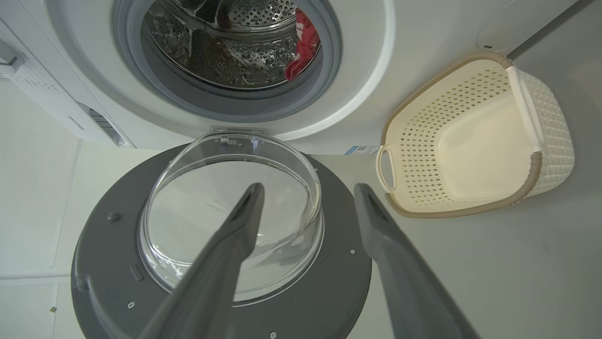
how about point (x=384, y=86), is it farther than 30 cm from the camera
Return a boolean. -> True
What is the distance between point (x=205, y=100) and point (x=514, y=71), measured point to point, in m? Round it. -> Straight line: 0.48 m.
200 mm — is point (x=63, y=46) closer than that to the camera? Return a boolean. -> False
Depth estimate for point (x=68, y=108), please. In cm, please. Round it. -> About 44 cm from the camera.
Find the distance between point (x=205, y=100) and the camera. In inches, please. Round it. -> Somewhere near 17 in.
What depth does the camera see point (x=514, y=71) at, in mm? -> Roughly 275 mm from the viewpoint.
